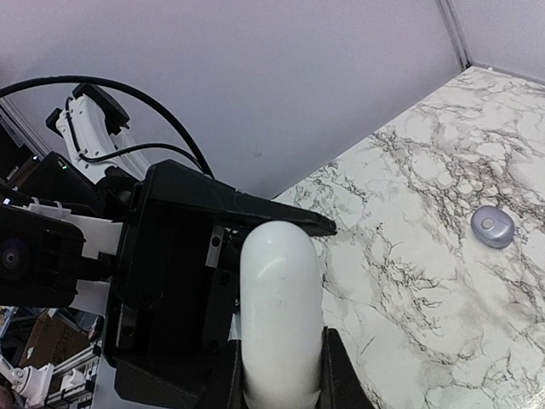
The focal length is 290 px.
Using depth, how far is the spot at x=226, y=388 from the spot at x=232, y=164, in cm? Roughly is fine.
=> I'd say 64 centimeters.
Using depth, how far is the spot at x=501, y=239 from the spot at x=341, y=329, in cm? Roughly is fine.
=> I'd say 23 centimeters.
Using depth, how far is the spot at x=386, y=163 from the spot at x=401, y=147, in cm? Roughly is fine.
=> I'd say 5 centimeters.
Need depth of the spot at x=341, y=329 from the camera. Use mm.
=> The depth is 345 millimeters.
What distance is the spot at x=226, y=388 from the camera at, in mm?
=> The spot at x=226, y=388 sits about 65 millimeters away.
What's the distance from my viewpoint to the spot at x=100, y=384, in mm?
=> Estimated at 522 millimeters.
